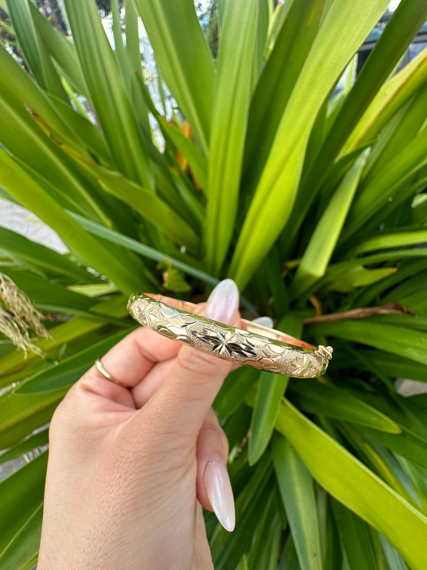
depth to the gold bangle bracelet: 0.114 m
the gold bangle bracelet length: 0.063 m
